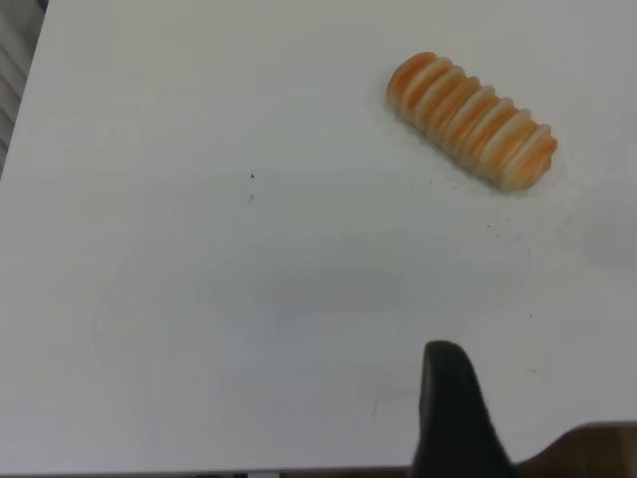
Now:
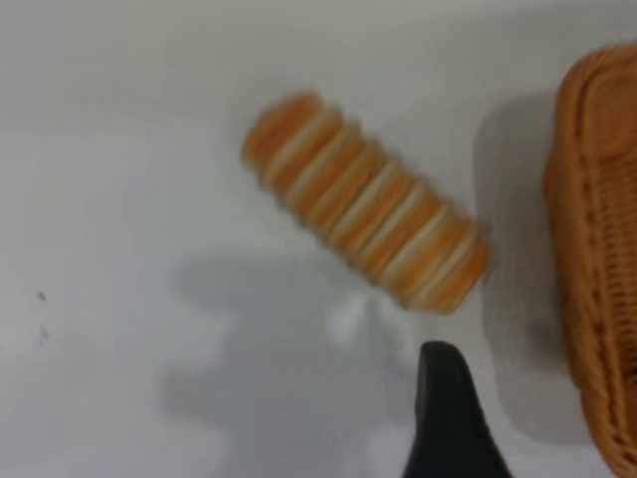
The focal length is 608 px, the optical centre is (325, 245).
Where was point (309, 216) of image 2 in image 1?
[430, 121]
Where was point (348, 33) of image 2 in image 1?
[453, 49]
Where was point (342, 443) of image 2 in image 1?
[460, 269]
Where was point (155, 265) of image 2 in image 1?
[330, 167]
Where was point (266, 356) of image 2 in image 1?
[404, 217]
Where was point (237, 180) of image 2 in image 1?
[382, 124]
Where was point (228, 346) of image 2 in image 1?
[378, 211]
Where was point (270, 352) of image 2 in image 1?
[406, 215]
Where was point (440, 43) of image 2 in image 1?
[514, 52]
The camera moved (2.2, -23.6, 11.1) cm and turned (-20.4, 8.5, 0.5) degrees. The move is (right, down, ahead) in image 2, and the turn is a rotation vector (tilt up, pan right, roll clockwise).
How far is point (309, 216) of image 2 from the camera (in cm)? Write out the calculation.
In image 1: (430, 121)
Lens distortion: small
Corrected for the turn = (430, 121) rotated by (20.4, -8.5, -0.5) degrees = (344, -131)
Shift in y = -131 - 216 = -347 px
Pixels from centre = -131 - 245 = -376 px
Depth = (focal length · move down - pixels from centre · move ahead) / shift = (608 · (-23.6) - (-376) · 11.1) / (-347) = (-14348.8 - (-4173.6)) / (-347) = -10175.2 / (-347) = 29.3 cm
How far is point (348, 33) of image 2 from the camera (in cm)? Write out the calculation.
In image 1: (453, 49)
Lens distortion: small
Corrected for the turn = (453, 49) rotated by (20.4, -8.5, -0.5) degrees = (374, -227)
Shift in y = -227 - 33 = -260 px
Pixels from centre = -227 - 245 = -472 px
Depth = (focal length · move down - pixels from centre · move ahead) / shift = (608 · (-23.6) - (-472) · 11.1) / (-260) = (-14348.8 - (-5239.2)) / (-260) = -9109.6 / (-260) = 35.0 cm
